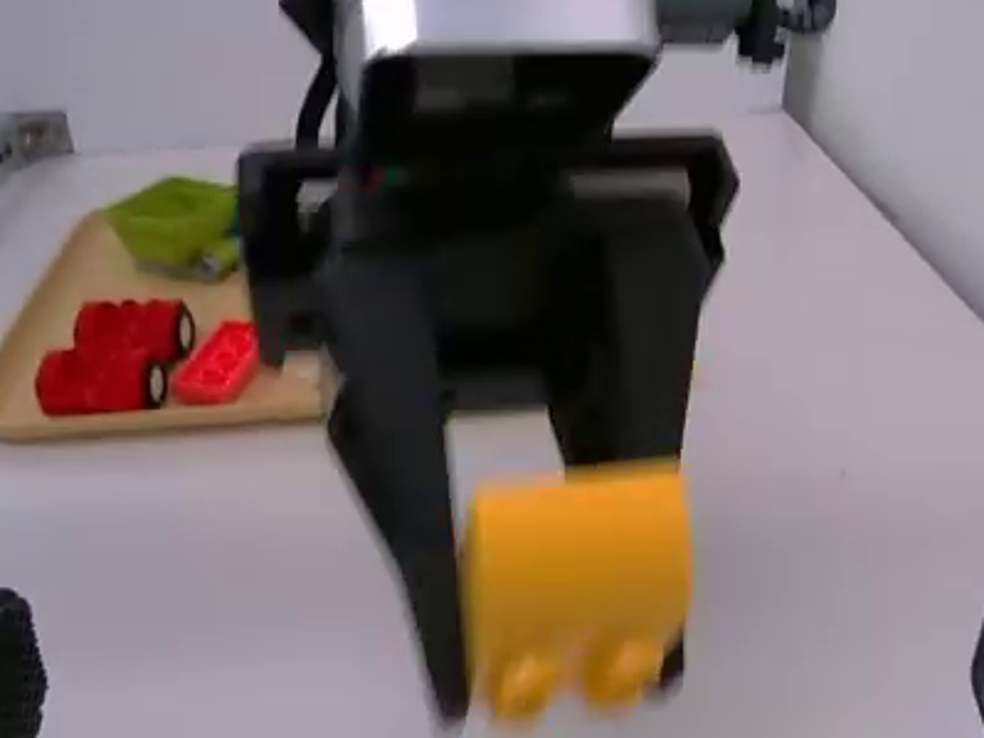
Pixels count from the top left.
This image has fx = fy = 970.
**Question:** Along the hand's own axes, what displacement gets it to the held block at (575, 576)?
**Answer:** Right by 0.4 in, then down by 1.1 in, then forward by 1.5 in.

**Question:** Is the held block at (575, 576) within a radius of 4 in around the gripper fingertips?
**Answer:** Yes.

